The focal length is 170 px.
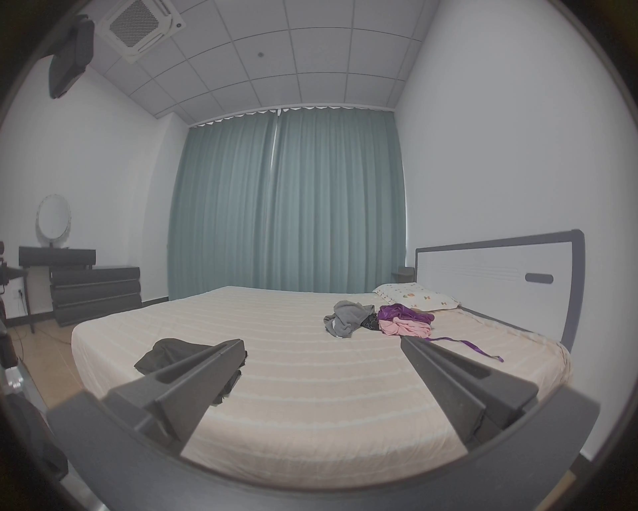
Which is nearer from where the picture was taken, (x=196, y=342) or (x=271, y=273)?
(x=196, y=342)

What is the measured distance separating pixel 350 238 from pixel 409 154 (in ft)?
4.047

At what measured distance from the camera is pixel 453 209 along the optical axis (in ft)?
3.472

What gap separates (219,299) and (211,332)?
604mm

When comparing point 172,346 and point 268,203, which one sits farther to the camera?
point 268,203

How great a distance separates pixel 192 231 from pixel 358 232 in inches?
87.68

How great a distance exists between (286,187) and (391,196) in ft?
4.239

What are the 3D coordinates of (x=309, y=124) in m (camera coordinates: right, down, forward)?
(-0.126, -1.798, 2.008)

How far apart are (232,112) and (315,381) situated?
330.1 cm

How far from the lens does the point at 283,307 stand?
1097 mm

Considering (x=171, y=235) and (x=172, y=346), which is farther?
(x=171, y=235)

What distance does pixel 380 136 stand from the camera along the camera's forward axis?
1953 millimetres

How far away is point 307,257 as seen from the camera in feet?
6.495

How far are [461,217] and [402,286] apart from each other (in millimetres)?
729

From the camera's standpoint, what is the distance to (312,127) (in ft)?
6.578

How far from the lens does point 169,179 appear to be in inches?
77.24

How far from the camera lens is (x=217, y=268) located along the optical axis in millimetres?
2037

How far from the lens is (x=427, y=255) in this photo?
1.408m

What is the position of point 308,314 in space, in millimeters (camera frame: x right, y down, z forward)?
(-57, 342, 974)

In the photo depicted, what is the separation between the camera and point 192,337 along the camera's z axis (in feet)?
1.814

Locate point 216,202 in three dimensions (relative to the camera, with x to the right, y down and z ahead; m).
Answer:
(-1.375, -0.720, 2.047)

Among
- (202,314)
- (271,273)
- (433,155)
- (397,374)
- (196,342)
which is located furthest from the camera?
(271,273)

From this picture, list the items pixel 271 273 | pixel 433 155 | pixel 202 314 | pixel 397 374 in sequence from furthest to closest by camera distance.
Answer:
1. pixel 271 273
2. pixel 433 155
3. pixel 202 314
4. pixel 397 374
